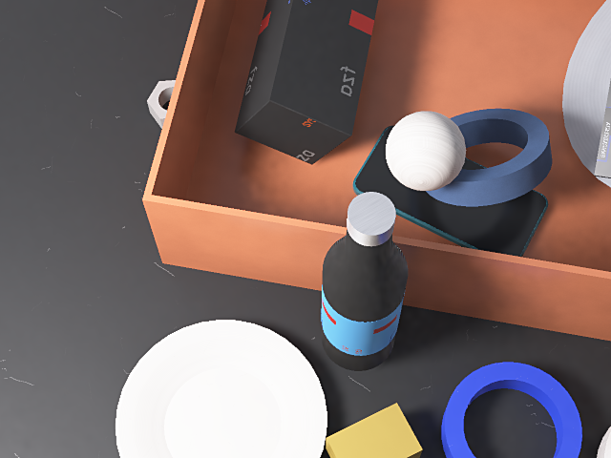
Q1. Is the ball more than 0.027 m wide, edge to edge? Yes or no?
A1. Yes

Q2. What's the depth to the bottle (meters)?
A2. 0.735 m

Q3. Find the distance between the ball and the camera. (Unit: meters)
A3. 0.820 m

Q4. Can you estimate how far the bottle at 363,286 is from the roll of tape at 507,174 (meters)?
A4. 0.185 m

